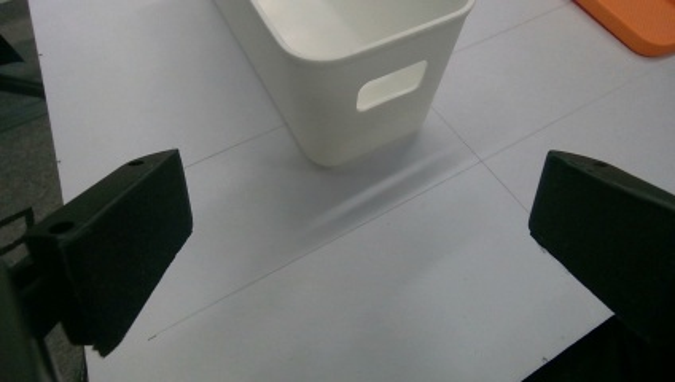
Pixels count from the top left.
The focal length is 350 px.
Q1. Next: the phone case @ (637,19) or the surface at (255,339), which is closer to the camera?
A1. The surface at (255,339).

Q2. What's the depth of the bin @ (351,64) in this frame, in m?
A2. 0.15 m.

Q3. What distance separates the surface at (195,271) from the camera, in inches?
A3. 8 in.

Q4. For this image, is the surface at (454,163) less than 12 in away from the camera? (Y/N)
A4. Y.

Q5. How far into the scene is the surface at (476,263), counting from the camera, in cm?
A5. 19 cm.

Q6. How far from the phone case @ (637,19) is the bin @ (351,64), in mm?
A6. 295 mm.

